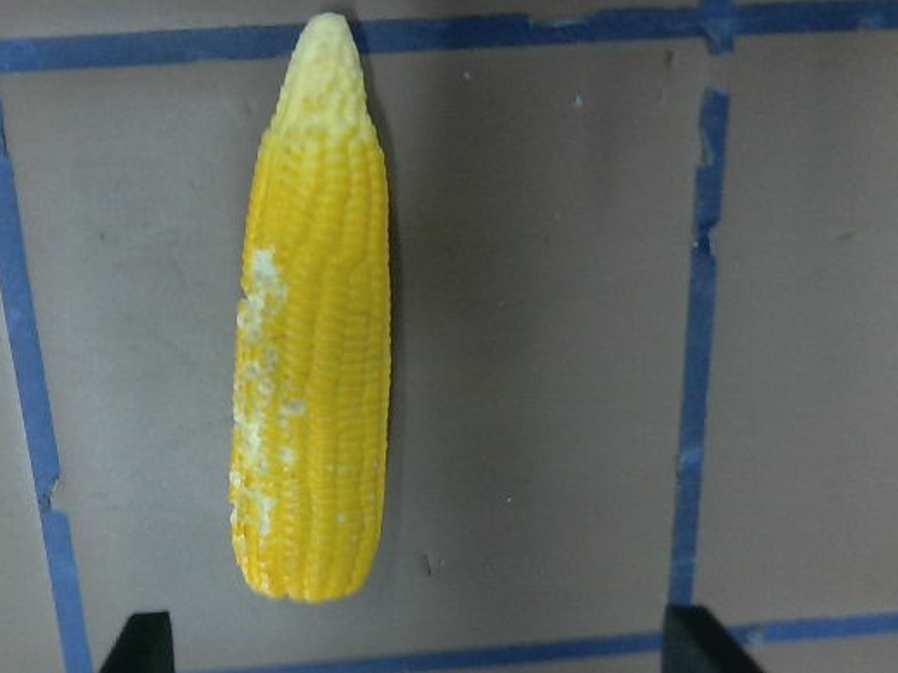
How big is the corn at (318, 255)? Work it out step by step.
Real span ≈ 18.3 cm
Edge pixels: (301, 599), (330, 15)
Span in the image = √((330 - 301)² + (599 - 15)²) = 585 px
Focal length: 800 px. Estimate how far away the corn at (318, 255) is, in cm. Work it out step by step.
Depth = focal length · real span / span in the image = 800 · 18.3 / 585 = 25.0 cm
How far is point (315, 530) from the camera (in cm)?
25.6
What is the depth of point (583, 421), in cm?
30.0
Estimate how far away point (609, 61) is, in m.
0.262
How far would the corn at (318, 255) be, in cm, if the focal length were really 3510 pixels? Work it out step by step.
Depth = focal length · real span / span in the image = 3510 · 18.3 / 585 = 109.8 cm
